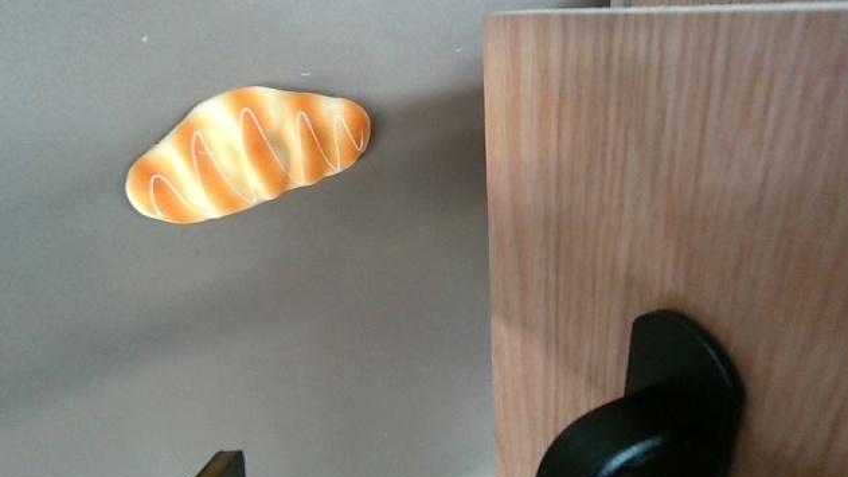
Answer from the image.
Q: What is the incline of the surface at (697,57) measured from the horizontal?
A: 83 deg
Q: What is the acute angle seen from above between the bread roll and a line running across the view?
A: 16 deg
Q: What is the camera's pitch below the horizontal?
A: 62 deg
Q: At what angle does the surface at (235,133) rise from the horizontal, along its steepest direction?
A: 23 deg
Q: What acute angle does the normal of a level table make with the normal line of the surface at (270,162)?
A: 13 deg
